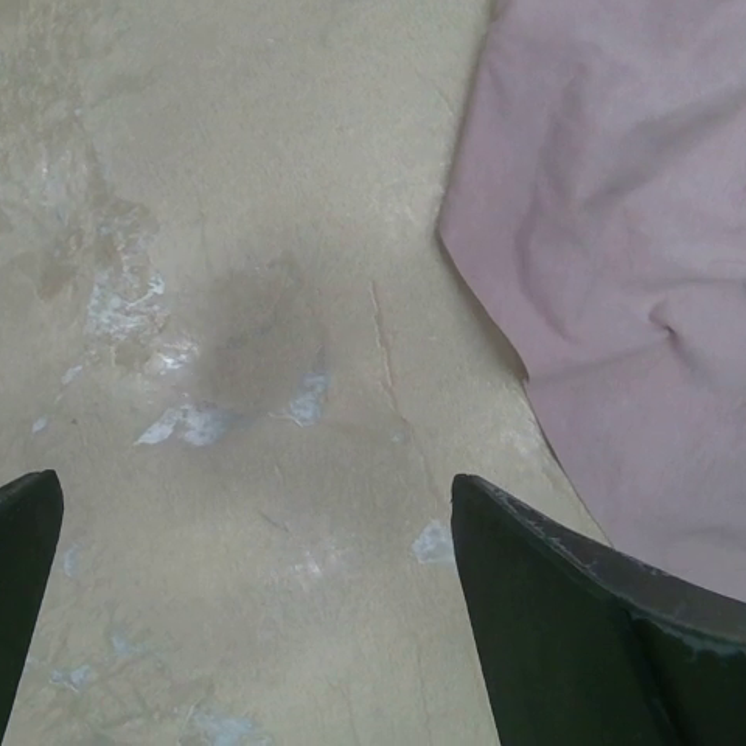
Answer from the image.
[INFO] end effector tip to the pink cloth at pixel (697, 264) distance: 168 mm
